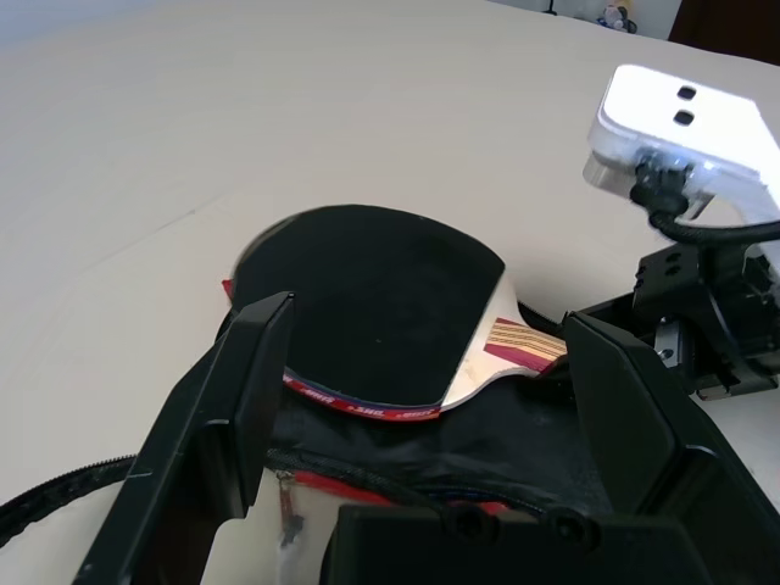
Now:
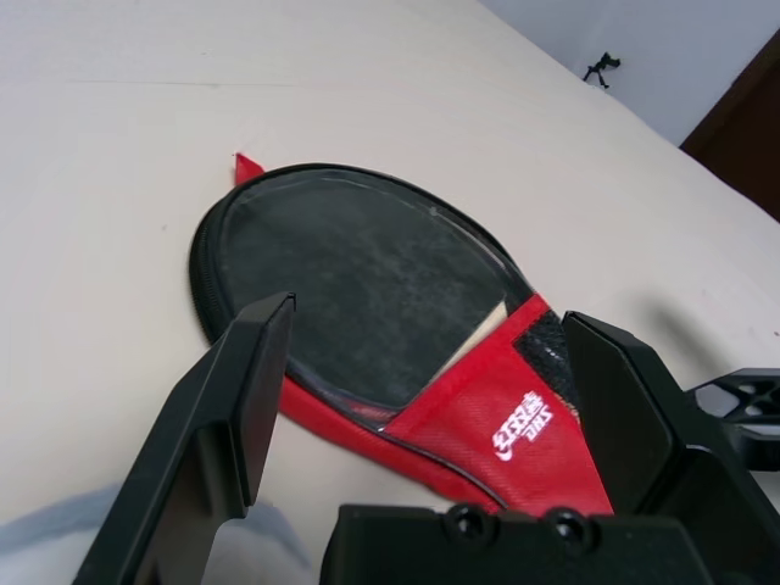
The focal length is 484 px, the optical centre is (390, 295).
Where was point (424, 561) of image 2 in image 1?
on the gripper
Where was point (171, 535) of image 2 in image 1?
on the gripper
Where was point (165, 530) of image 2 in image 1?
on the gripper
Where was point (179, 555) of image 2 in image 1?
on the gripper
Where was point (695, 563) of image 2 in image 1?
on the gripper
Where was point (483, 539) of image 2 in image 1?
on the gripper
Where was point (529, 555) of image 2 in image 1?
on the gripper
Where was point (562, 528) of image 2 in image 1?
on the gripper
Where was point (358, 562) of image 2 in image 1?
on the gripper
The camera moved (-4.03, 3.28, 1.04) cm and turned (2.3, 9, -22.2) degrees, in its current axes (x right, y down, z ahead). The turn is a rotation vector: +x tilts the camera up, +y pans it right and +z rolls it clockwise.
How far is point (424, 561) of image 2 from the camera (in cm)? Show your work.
Same point in image 1: it moves with the camera, so can't triangulate
Estimated depth ≈ 5.6 cm
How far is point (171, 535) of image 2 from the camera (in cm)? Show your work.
Same point in image 1: it moves with the camera, so can't triangulate
Estimated depth ≈ 6.7 cm
